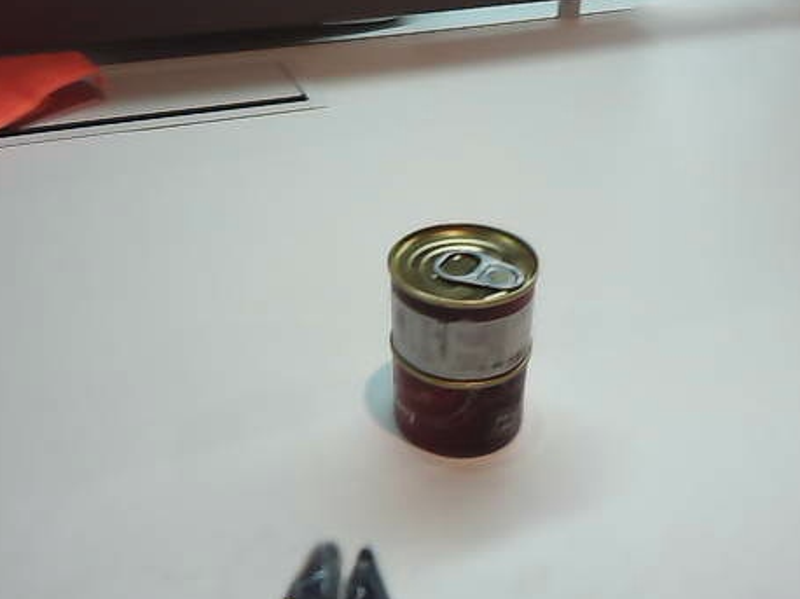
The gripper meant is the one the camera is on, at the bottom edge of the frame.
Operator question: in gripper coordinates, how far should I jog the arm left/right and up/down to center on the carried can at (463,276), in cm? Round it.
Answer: right by 2 centimeters, down by 6 centimeters
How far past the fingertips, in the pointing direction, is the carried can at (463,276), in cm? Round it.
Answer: 17 centimeters
